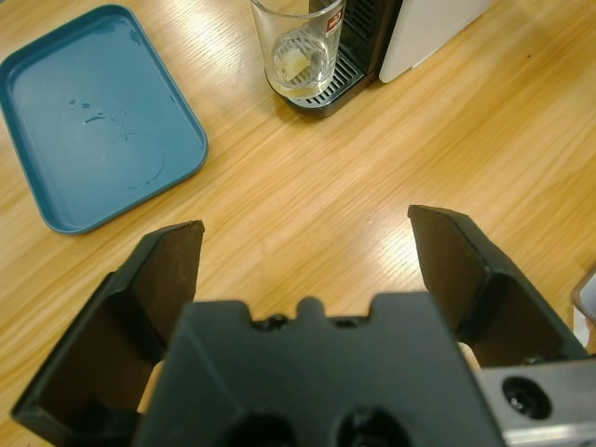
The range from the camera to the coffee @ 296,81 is 24.1 centimetres.
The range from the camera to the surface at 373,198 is 27.2 centimetres.
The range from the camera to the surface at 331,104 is 26.9 centimetres.
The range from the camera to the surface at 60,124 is 28.3 centimetres.
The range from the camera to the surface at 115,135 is 28.1 centimetres.
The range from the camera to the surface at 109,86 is 29.2 centimetres.
